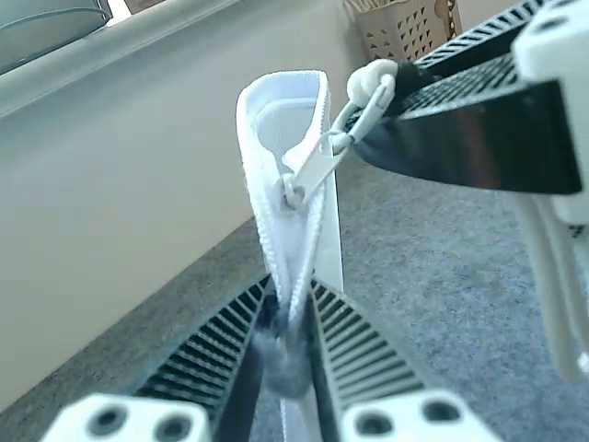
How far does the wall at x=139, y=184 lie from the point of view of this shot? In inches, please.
about 19 inches
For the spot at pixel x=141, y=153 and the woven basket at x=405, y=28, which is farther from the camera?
the woven basket at x=405, y=28
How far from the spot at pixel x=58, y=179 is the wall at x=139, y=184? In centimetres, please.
about 8 centimetres
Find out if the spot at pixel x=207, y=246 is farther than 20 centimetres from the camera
yep
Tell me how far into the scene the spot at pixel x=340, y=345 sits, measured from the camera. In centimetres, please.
about 10 centimetres
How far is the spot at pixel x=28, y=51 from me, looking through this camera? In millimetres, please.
about 417 millimetres
